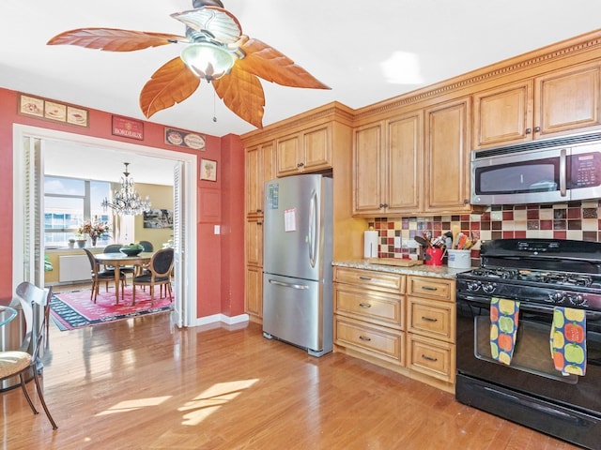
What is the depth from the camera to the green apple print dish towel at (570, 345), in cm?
174.4
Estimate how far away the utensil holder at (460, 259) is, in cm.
260.2
